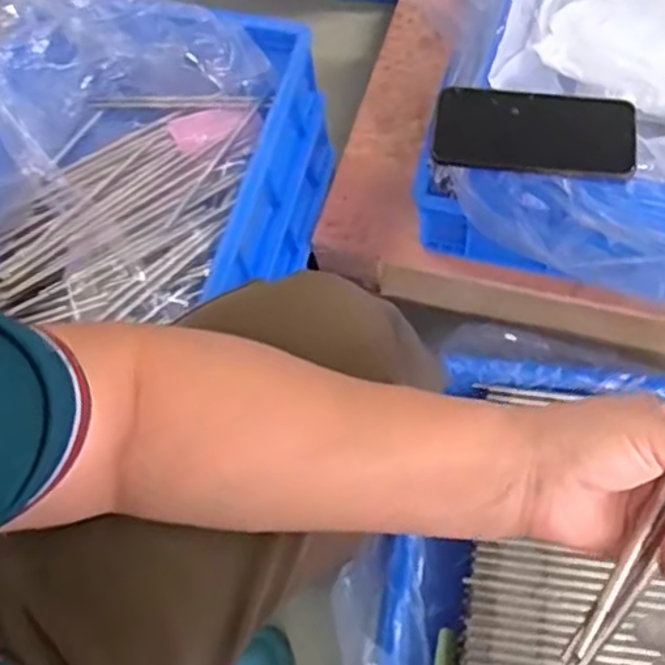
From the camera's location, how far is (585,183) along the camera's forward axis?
1.831 ft

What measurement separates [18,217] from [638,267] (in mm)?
604

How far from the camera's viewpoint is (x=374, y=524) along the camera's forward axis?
374mm

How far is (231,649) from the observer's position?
484 mm

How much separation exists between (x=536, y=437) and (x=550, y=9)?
44.1 cm

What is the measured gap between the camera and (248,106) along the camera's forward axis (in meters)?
0.821

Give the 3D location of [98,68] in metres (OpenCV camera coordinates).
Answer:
(-0.223, -0.264, 0.751)

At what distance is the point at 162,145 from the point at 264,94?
4.75 inches

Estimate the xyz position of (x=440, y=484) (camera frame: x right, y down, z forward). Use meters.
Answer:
(0.054, 0.069, 0.357)

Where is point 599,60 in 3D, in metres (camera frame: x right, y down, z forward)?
(0.242, -0.245, 0.623)

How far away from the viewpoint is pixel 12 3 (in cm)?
75.5

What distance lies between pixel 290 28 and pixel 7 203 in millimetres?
337

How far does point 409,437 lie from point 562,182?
0.990ft

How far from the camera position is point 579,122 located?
0.564 m

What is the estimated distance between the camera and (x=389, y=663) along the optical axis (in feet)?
2.268

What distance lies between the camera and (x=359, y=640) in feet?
2.224

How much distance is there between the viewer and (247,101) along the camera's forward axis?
0.817m

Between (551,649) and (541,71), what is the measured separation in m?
0.523
